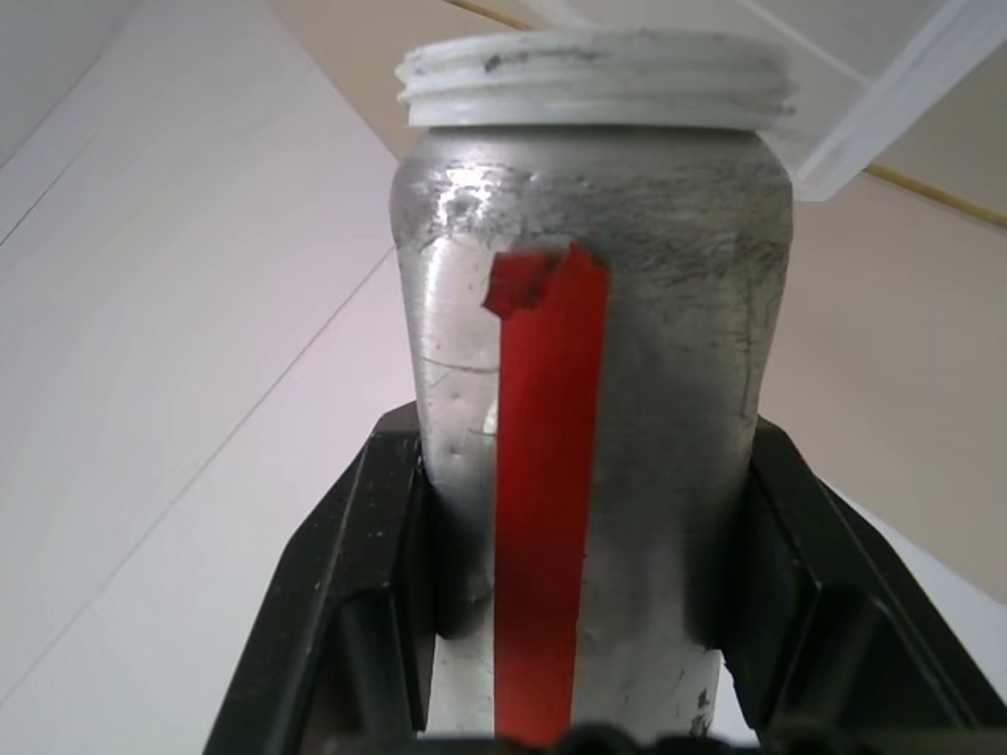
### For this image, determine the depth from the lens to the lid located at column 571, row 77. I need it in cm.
approx. 5.7 cm

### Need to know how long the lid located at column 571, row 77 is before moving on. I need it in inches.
approx. 1.6 in

